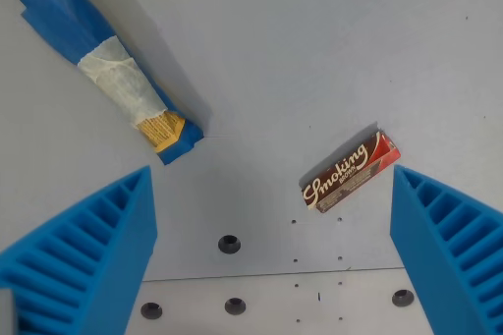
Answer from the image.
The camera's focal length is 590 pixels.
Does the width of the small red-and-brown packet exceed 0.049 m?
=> nope
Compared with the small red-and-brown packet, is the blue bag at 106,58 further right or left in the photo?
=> left
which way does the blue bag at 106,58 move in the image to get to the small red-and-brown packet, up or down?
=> down
